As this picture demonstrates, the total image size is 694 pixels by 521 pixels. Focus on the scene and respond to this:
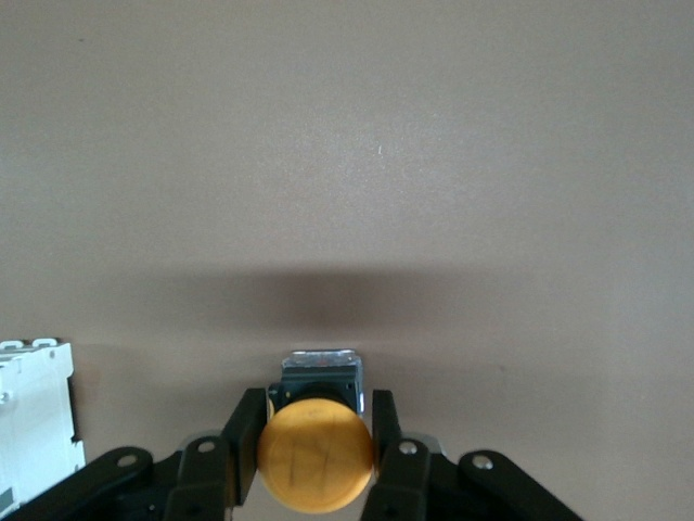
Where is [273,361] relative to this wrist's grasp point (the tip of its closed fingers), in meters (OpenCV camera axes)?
(-0.028, -0.009, 0.048)

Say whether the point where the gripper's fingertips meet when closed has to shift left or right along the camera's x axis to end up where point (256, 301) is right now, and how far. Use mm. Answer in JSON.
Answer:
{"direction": "left", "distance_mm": 36}

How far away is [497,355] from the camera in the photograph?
0.210 metres

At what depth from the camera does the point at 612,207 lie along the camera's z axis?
20.4 cm

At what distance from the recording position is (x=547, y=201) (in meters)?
0.204

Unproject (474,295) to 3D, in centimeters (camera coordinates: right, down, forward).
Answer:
(6.2, 1.7, 20.8)

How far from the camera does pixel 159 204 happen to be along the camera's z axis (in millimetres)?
206

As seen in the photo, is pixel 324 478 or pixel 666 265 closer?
pixel 324 478

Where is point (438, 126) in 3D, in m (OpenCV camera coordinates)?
(0.043, -0.065, 0.202)

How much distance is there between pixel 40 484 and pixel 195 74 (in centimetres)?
20.4

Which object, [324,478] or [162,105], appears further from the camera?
[162,105]

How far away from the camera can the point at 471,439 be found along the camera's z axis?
214mm

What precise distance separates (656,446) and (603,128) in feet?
0.536

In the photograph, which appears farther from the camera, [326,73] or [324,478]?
[326,73]

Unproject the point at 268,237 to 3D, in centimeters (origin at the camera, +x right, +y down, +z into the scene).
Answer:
(-4.0, -1.2, 20.7)

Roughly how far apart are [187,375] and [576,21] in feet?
0.844

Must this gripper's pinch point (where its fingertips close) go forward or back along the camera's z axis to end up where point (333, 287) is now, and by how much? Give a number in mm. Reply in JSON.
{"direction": "forward", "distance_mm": 45}

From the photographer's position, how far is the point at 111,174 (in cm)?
20.6

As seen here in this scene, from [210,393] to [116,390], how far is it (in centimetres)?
4.9

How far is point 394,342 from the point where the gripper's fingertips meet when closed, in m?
0.060

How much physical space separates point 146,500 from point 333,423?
0.058 metres

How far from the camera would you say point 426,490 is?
0.097m

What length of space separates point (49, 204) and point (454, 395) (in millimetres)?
225

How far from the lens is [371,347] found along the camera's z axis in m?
0.211

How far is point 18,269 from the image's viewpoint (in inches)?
8.26
